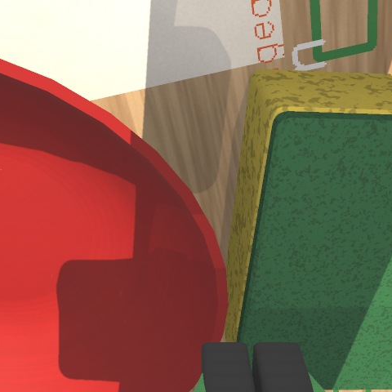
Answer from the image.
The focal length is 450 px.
Q1. how to center the jaws on the sponge? left or right, up or down, how much
In cm, please. Digits only. Positive means right and up.
A1. (4, 1)

Q2. Looking at the image, does the bowl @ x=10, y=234 sit to the right of the end effector?
A2. nope

Q3. Going 5 cm along the direction the fingers point: short of the bowl still?
A3. yep

